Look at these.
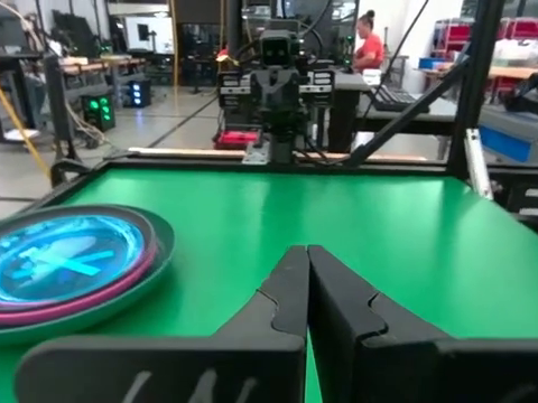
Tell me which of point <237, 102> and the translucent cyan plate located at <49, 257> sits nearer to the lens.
translucent cyan plate located at <49, 257>
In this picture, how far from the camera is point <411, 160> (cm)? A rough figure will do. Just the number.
83
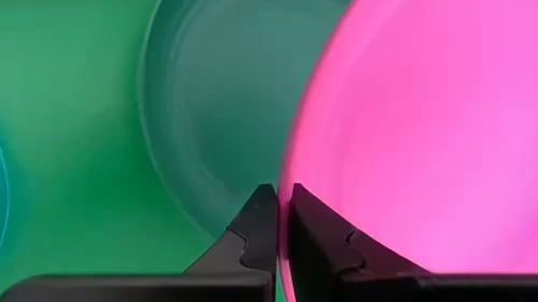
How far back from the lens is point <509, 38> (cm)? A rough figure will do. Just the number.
14
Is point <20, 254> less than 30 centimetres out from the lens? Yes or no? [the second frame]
yes
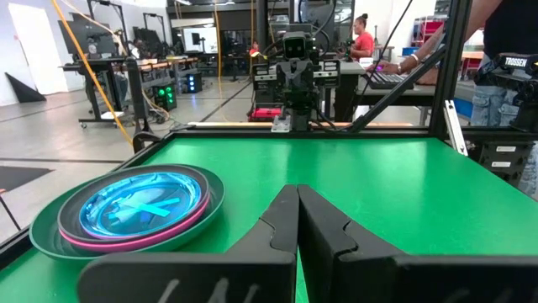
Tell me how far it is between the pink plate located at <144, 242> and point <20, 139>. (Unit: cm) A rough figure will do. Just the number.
430
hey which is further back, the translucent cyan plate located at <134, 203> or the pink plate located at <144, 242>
translucent cyan plate
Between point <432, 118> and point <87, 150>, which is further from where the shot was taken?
point <87, 150>
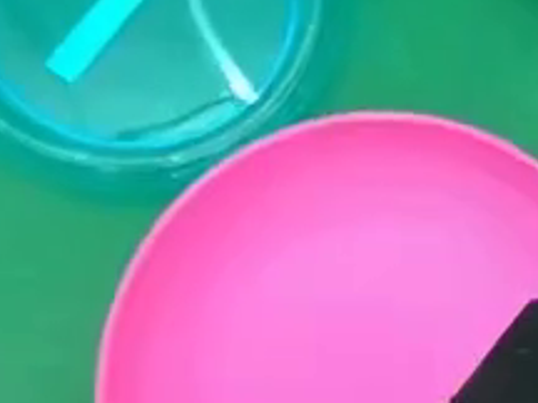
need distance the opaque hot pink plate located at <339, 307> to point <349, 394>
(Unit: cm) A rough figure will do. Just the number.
3
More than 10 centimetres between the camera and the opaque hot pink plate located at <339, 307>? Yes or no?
yes
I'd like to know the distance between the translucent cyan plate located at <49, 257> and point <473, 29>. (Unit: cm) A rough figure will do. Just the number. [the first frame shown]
80
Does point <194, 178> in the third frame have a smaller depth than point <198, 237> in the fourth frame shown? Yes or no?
no
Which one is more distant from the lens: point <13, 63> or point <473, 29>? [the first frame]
point <13, 63>
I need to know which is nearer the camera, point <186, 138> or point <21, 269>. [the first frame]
point <21, 269>
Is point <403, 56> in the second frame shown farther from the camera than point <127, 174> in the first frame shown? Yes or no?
no
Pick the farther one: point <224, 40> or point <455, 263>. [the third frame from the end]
point <224, 40>
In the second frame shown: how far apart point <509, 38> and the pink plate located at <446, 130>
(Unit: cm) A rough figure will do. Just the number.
4
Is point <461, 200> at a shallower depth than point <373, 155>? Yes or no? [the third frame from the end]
no
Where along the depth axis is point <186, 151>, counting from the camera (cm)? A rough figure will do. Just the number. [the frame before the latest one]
71
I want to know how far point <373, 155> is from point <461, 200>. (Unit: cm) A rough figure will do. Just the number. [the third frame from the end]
6
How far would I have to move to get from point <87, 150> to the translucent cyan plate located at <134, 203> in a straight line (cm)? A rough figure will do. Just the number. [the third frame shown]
319
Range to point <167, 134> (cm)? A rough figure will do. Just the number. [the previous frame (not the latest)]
78
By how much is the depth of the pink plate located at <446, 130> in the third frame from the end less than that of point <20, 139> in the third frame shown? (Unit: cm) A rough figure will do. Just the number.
323
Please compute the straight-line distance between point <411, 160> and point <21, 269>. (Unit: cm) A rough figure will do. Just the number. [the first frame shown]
76
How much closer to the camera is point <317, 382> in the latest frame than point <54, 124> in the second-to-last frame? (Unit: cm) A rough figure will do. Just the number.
369
